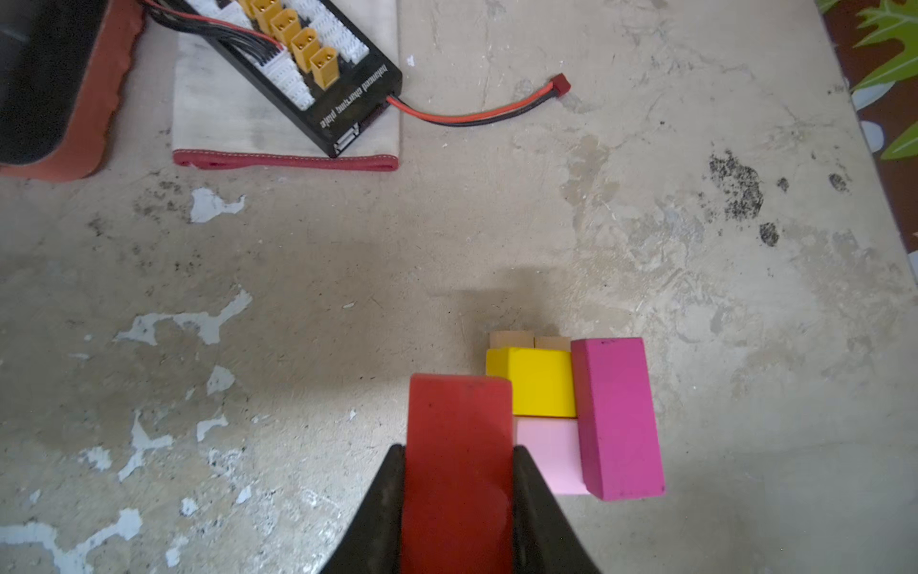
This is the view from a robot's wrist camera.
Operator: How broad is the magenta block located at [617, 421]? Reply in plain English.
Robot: A gripper closing on the magenta block located at [617, 421] needs an opening of about 0.032 meters.
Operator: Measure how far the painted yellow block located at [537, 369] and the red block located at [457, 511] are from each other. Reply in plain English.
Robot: Measured in 3D, the distance from the painted yellow block located at [537, 369] to the red block located at [457, 511] is 0.078 meters.
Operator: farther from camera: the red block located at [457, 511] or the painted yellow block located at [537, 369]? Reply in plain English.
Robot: Of the red block located at [457, 511] and the painted yellow block located at [537, 369], the one with the larger depth is the painted yellow block.
